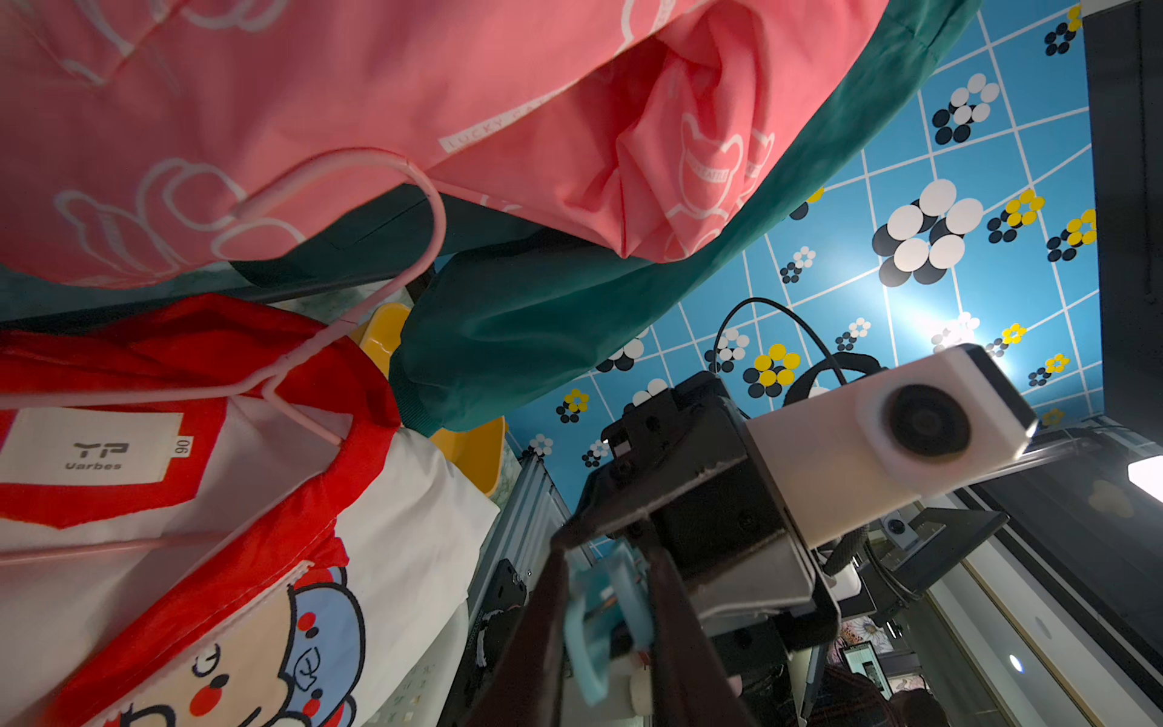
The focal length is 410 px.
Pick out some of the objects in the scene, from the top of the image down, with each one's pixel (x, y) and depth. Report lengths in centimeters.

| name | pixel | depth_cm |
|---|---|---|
| pink patterned garment | [132, 132] | 9.8 |
| dark green garment | [500, 328] | 26.1 |
| red and white shirt | [331, 570] | 24.2 |

